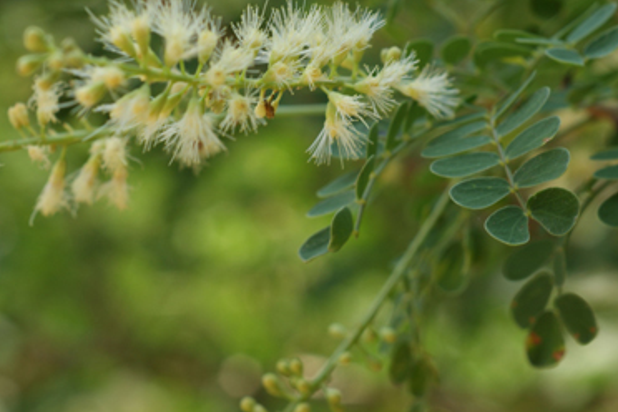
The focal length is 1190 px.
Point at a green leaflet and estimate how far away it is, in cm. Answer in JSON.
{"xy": [464, 165], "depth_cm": 21.3}
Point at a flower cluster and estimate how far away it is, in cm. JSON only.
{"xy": [178, 92], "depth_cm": 19.8}
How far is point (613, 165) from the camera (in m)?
0.23
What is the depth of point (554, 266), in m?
0.24
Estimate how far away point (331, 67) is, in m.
0.20
